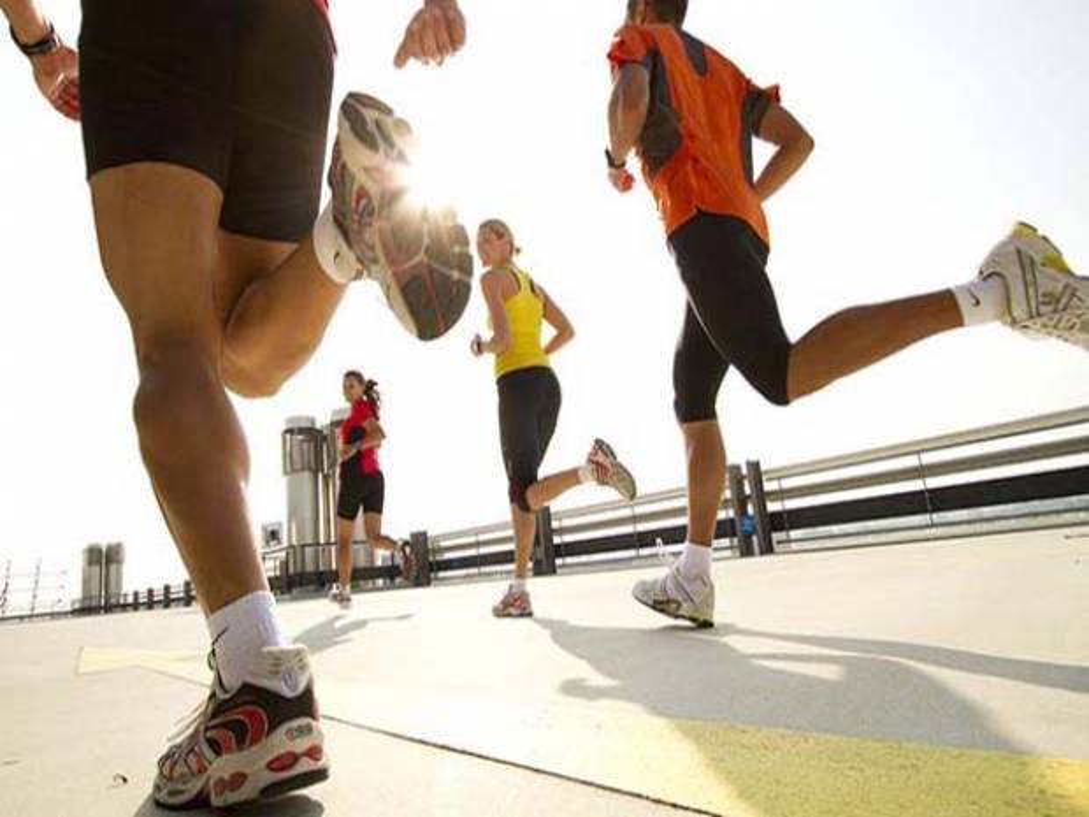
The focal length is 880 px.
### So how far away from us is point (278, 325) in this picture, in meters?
Approx. 1.523 meters.

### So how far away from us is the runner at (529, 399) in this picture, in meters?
Approx. 3.542 meters.

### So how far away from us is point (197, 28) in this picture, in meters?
Approx. 1.333 meters.

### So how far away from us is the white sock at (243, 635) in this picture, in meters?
Approx. 1.113 meters.

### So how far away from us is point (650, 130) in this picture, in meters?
Approx. 2.300 meters.

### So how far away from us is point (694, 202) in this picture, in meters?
Approx. 2.204 meters.

